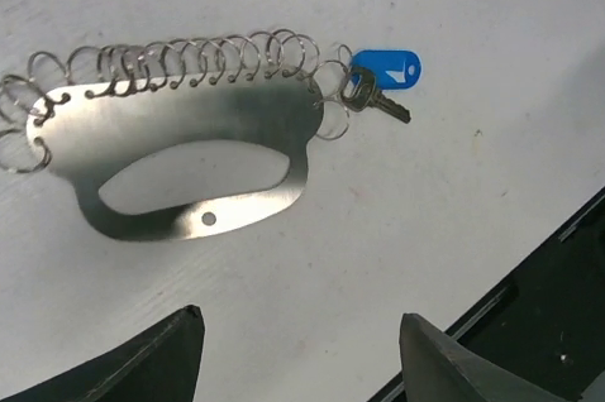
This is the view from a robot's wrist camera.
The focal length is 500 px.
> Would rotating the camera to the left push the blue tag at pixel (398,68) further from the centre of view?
yes
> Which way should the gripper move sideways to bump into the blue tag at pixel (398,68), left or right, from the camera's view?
right
